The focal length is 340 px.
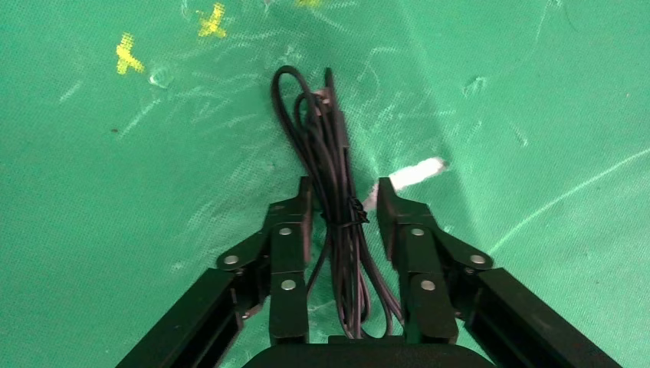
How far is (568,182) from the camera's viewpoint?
0.19 metres

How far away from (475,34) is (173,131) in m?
0.16

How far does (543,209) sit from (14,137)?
0.27 m

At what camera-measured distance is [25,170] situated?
0.15 m

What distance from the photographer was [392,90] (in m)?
0.17

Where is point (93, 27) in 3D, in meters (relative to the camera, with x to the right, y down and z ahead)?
(-0.108, -0.074, 0.152)

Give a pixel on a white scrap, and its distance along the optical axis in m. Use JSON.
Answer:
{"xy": [417, 173], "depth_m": 0.174}

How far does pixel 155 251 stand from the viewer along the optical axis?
6.36 inches

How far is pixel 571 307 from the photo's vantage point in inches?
7.49

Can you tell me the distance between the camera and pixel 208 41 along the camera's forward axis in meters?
0.16

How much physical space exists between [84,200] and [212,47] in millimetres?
94

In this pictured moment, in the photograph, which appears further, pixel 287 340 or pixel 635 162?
pixel 635 162

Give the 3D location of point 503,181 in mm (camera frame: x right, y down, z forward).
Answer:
(96, -4, 181)

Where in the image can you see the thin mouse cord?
(314, 130)

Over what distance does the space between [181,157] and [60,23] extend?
0.08 metres

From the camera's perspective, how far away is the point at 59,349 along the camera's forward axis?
15.9 centimetres

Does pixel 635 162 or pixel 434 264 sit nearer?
pixel 434 264

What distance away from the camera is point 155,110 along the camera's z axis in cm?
15.8

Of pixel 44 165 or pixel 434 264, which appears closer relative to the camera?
pixel 434 264
